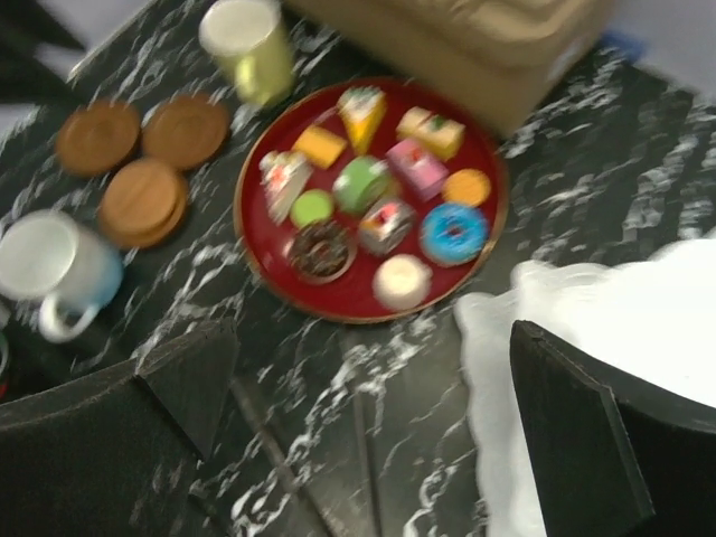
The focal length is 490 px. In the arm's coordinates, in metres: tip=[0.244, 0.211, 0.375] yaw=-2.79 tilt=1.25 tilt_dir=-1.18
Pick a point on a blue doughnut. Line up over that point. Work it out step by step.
Blue doughnut: at (454, 229)
Where the gripper would land: (423, 424)
Gap right in the image ~ 0.041 m
Gap up in the image ~ 0.194 m
Image right, in the arm's axes = (cos(yaw), sin(yaw)) = (cos(-2.79), sin(-2.79)) = (-0.939, -0.344)
Image up, in the arm's axes = (-sin(yaw), cos(yaw)) = (0.344, -0.939)
Move = gap right * image right + gap up * image up = 0.041 * (-0.939, -0.344) + 0.194 * (0.344, -0.939) = (0.028, -0.196) m
New position = tip + move = (0.244, 0.211) + (0.028, -0.196) = (0.272, 0.015) m
Distance to move = sqrt(0.028**2 + (-0.196)**2) = 0.198 m
Lined up already (within 0.02 m)? 0.198 >= 0.02, so no
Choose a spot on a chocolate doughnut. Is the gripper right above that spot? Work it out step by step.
Chocolate doughnut: at (322, 246)
Where the gripper would land: (423, 424)
Gap right in the image ~ -0.101 m
Gap up in the image ~ 0.182 m
Image right, in the arm's axes = (cos(yaw), sin(yaw)) = (cos(-2.79), sin(-2.79)) = (-0.939, -0.344)
Image up, in the arm's axes = (-sin(yaw), cos(yaw)) = (0.344, -0.939)
Move = gap right * image right + gap up * image up = -0.101 * (-0.939, -0.344) + 0.182 * (0.344, -0.939) = (0.157, -0.136) m
New position = tip + move = (0.244, 0.211) + (0.157, -0.136) = (0.401, 0.075) m
Distance to move = sqrt(0.157**2 + (-0.136)**2) = 0.208 m
Lined up (within 0.02 m)? 0.208 >= 0.02, so no
